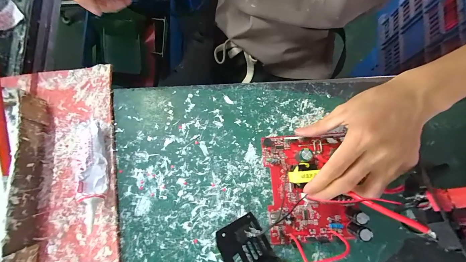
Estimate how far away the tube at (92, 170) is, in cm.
25.0
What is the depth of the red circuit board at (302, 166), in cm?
24.6
